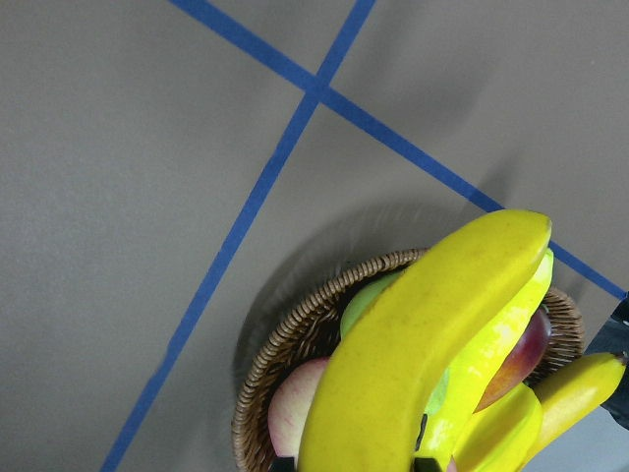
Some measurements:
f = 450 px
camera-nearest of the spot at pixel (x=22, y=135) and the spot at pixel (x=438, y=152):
the spot at pixel (x=22, y=135)
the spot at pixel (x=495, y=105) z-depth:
30.9 cm
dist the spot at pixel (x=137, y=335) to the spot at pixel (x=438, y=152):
22.8 cm
